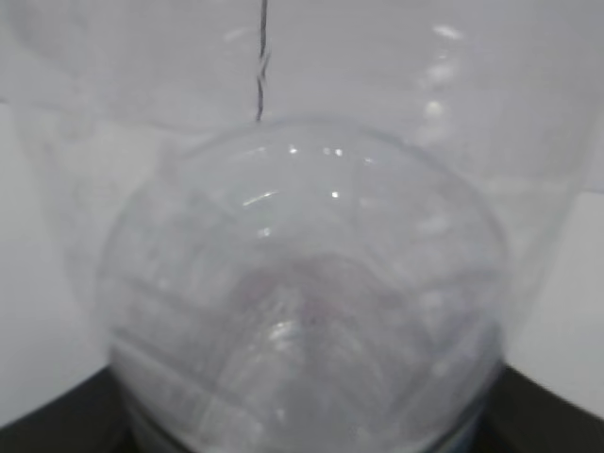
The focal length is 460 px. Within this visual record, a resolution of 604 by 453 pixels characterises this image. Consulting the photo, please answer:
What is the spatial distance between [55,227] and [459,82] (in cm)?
27.4

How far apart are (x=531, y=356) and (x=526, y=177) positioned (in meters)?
0.173

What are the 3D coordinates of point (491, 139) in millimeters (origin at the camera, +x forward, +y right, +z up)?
(343, 138, 51)

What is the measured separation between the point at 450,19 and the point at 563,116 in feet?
0.350

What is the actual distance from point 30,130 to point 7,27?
0.077 metres

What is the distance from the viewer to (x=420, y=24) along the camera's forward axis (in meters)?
0.307

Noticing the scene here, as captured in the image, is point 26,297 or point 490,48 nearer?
point 26,297

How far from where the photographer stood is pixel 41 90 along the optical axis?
1.198 feet

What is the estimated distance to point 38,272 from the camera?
0.230m

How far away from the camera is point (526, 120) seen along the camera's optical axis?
33.1 cm

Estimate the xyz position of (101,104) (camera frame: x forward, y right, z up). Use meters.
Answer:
(0.366, -0.159, 0.082)

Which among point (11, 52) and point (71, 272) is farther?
point (11, 52)

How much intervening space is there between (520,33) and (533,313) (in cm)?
17.7

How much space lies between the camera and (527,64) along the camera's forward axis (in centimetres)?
30.9

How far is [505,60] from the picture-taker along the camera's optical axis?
311 millimetres

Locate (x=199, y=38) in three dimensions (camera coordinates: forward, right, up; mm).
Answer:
(330, -74, 121)

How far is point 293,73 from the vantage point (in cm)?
34.0

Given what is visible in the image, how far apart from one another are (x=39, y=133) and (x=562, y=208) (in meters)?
0.372

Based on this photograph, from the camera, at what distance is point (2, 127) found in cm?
33.8

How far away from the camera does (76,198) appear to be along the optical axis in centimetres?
28.1
